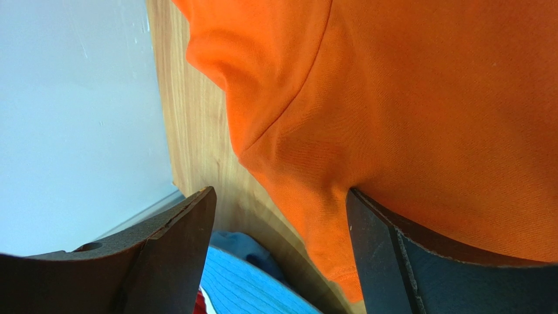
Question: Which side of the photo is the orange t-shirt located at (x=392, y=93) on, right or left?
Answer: right

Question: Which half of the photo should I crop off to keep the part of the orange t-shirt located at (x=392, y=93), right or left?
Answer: left

